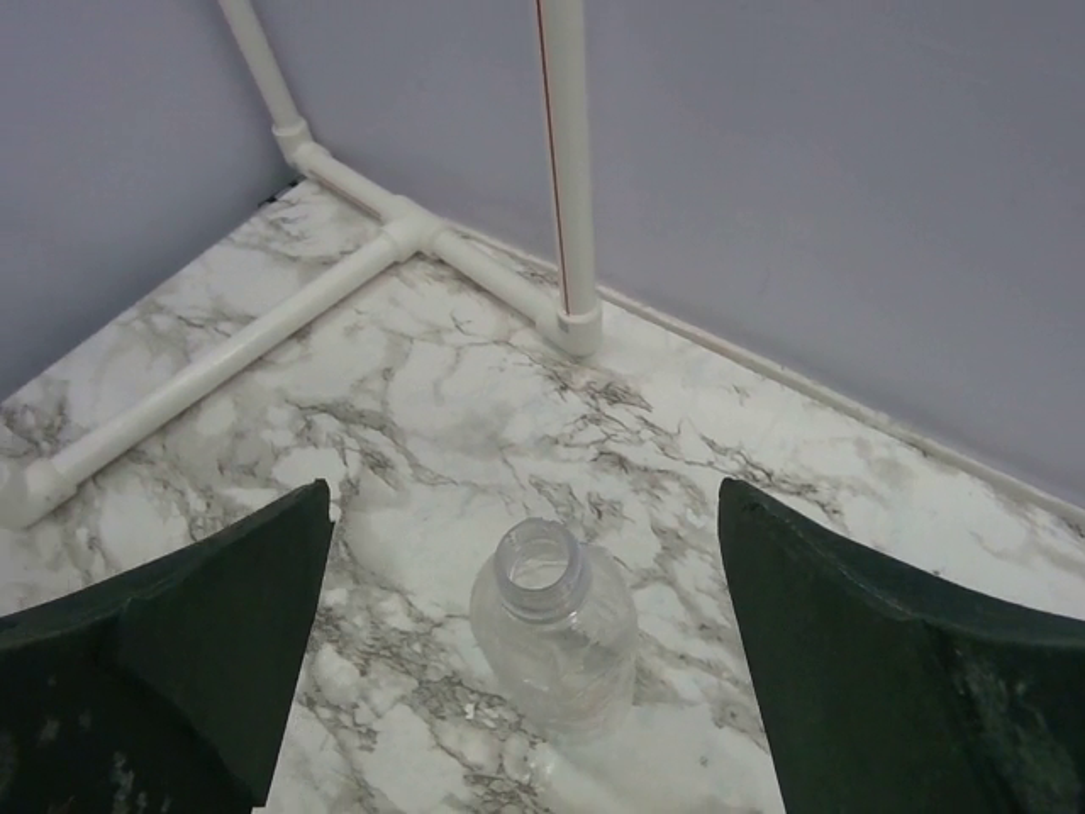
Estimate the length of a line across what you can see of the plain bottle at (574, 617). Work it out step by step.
True size: about 5.9 cm
Opposite edges: (490, 664), (628, 588)
Apparent size = sqrt((628 - 490)^2 + (664 - 588)^2) = 158 px
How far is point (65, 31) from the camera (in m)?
0.488
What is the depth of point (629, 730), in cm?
36.4
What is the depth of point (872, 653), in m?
0.076
